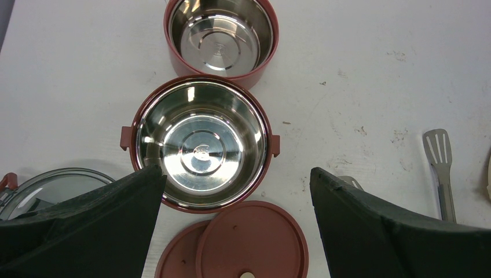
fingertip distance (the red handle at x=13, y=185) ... 27 centimeters
